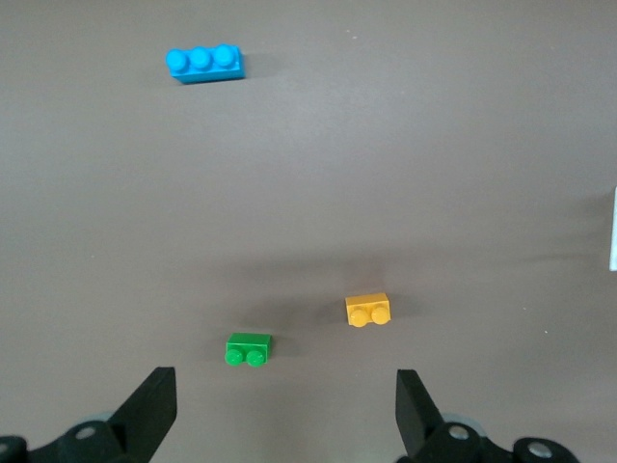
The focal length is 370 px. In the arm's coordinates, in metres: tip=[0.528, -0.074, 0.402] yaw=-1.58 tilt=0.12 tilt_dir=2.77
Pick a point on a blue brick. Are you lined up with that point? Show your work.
Blue brick: pixel (219, 63)
Going straight down, the gripper lands at: (315, 223)
Gap right in the picture: about -0.122 m
Gap up in the picture: about 0.222 m
Picture right, in the arm's axes = (cos(yaw), sin(yaw)) = (cos(-1.58), sin(-1.58)) = (-0.009, -1.000)
Picture up, in the arm's axes = (-sin(yaw), cos(yaw)) = (1.000, -0.009)
Move = gap right * picture right + gap up * picture up = -0.122 * (-0.009, -1.000) + 0.222 * (1.000, -0.009) = (0.223, 0.120) m
New position = tip + move = (0.528, -0.074) + (0.223, 0.120) = (0.751, 0.046) m
Distance to move = sqrt(0.223^2 + 0.120^2) = 0.253 m
Lined up (within 0.02 m)? 0.253 >= 0.02, so no
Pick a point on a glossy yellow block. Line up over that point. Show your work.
Glossy yellow block: pixel (369, 308)
Going straight down, the gripper lands at: (315, 223)
Gap right in the picture: about 0.078 m
Gap up in the picture: about -0.119 m
Picture right, in the arm's axes = (cos(yaw), sin(yaw)) = (cos(-1.58), sin(-1.58)) = (-0.009, -1.000)
Picture up, in the arm's axes = (-sin(yaw), cos(yaw)) = (1.000, -0.009)
Move = gap right * picture right + gap up * picture up = 0.078 * (-0.009, -1.000) + (-0.119) * (1.000, -0.009) = (-0.120, -0.077) m
New position = tip + move = (0.528, -0.074) + (-0.120, -0.077) = (0.408, -0.151) m
Distance to move = sqrt((-0.120)^2 + (-0.077)^2) = 0.143 m
Already lined up (within 0.02 m)? 0.143 >= 0.02, so no
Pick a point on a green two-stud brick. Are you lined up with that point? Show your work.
Green two-stud brick: pixel (249, 347)
Going straight down, the gripper lands at: (315, 223)
Gap right in the picture: about -0.102 m
Gap up in the picture: about -0.180 m
Picture right, in the arm's axes = (cos(yaw), sin(yaw)) = (cos(-1.58), sin(-1.58)) = (-0.009, -1.000)
Picture up, in the arm's axes = (-sin(yaw), cos(yaw)) = (1.000, -0.009)
Move = gap right * picture right + gap up * picture up = -0.102 * (-0.009, -1.000) + (-0.180) * (1.000, -0.009) = (-0.179, 0.104) m
New position = tip + move = (0.528, -0.074) + (-0.179, 0.104) = (0.349, 0.030) m
Distance to move = sqrt((-0.179)^2 + 0.104^2) = 0.207 m
Lined up (within 0.02 m)? 0.207 >= 0.02, so no
